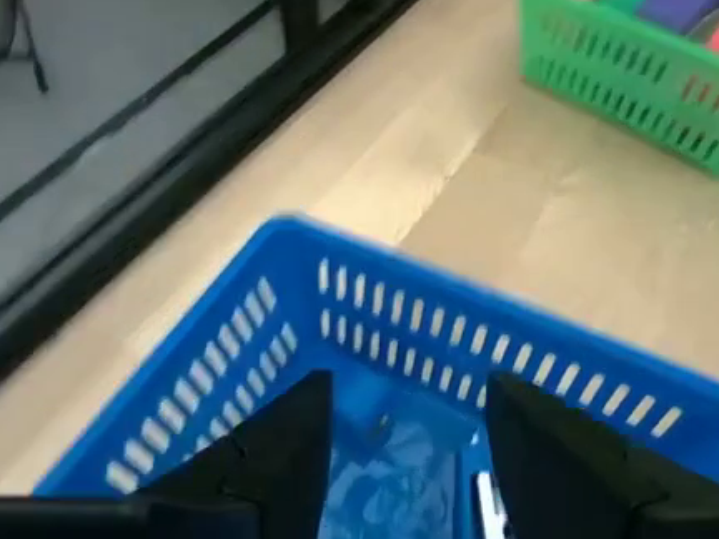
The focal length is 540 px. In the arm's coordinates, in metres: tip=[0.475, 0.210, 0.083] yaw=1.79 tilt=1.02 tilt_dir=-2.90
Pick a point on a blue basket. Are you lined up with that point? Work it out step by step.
Blue basket: at (317, 301)
Spot straight below the gripper: (399, 516)
Error right in the picture ≈ -0.026 m
Error up in the picture ≈ 0.065 m
Picture right, in the arm's axes = (cos(yaw), sin(yaw)) = (cos(1.79), sin(1.79)) = (-0.217, 0.976)
Picture up, in the arm's axes = (-sin(yaw), cos(yaw)) = (-0.976, -0.217)
Move = error right × picture right + error up × picture up = -0.026 × (-0.217, 0.976) + 0.065 × (-0.976, -0.217) = (-0.058, -0.039) m
Target = tip + move = (0.475, 0.210) + (-0.058, -0.039) = (0.417, 0.171) m
Length of the move = √((-0.058)² + (-0.039)²) = 0.070 m
Lined up (within 0.02 m)? 0.070 ≥ 0.02, so no
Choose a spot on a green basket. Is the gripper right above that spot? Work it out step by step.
Green basket: at (709, 105)
Spot straight below the gripper: (399, 516)
Error right in the picture ≈ 0.141 m
Error up in the picture ≈ 0.157 m
Picture right, in the arm's axes = (cos(yaw), sin(yaw)) = (cos(1.79), sin(1.79)) = (-0.217, 0.976)
Picture up, in the arm's axes = (-sin(yaw), cos(yaw)) = (-0.976, -0.217)
Move = error right × picture right + error up × picture up = 0.141 × (-0.217, 0.976) + 0.157 × (-0.976, -0.217) = (-0.184, 0.104) m
Target = tip + move = (0.475, 0.210) + (-0.184, 0.104) = (0.291, 0.314) m
Length of the move = √((-0.184)² + 0.104²) = 0.211 m
Lined up (within 0.02 m)? 0.211 ≥ 0.02, so no
